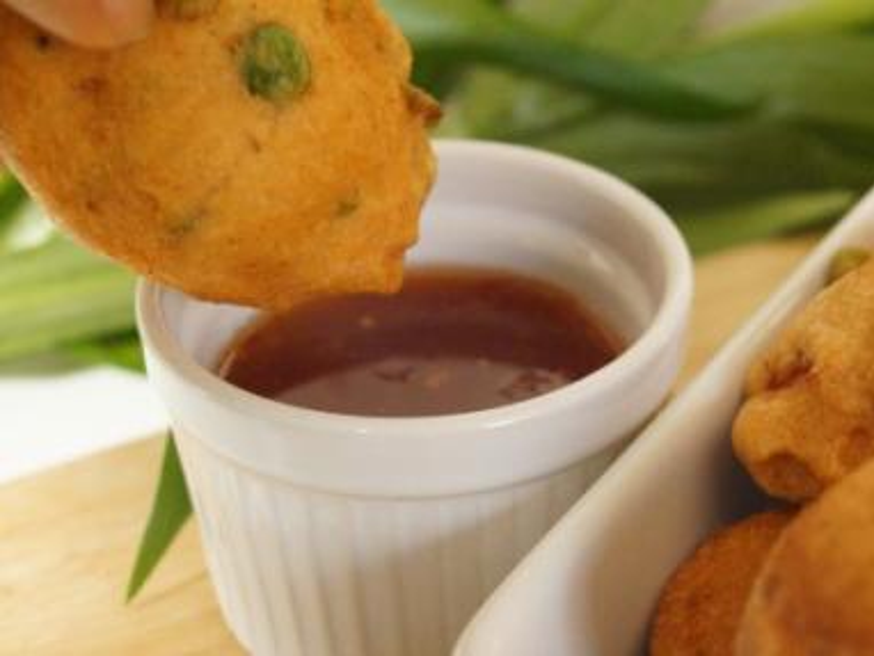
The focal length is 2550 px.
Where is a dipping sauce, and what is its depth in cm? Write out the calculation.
Pixel: (422, 346)
Opposite edges: (220, 369), (609, 332)
Size in pixels = sqrt((609 - 220)^2 + (369 - 332)^2) = 391 px
True size: about 5.3 cm
Distance from the camera = focal length * true size / size in pixels = 2550 * 5.3 / 391 = 34.6 cm
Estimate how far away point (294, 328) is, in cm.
35.0
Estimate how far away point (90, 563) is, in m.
0.36
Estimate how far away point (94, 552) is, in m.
0.36
